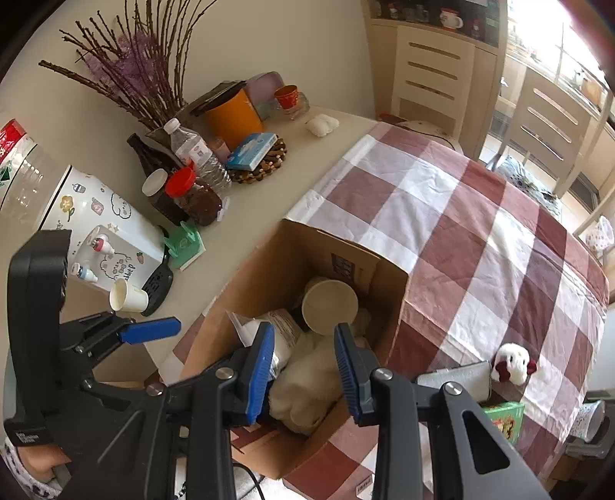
Prompt: Along the viewing direction, how far away is pixel [487, 212]? In centimetres, please. Answer in JSON.
Response: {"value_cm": 34.8}

Prompt: Can you tell me whether pixel [282, 132] or pixel [340, 70] is closer to the camera? Answer in JSON.
Response: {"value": "pixel [282, 132]"}

Prompt: Quick one: pixel [168, 153] or pixel [182, 390], which is farther out from the camera? Answer in JSON.
Response: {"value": "pixel [168, 153]"}

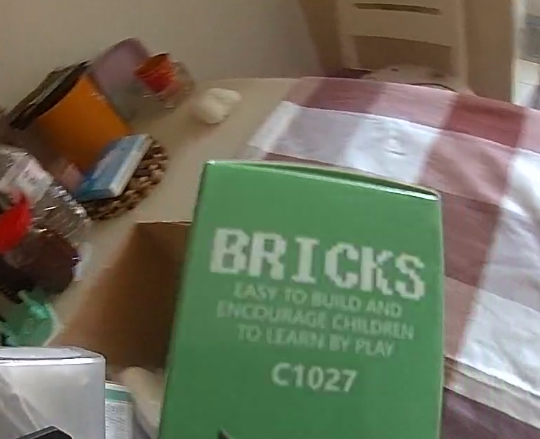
Prompt: Along the viewing direction, how far away is pixel [132, 377]? In centimetres, please. Answer in JSON.
Response: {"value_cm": 28.9}

Prompt: Can you tell me whether pixel [113, 353] or pixel [482, 230] is closer to the camera? Answer in JSON.
Response: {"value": "pixel [113, 353]"}

Prompt: Quick one: pixel [111, 333] or pixel [180, 354], which is farther out from the camera? Answer in JSON.
Response: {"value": "pixel [111, 333]"}

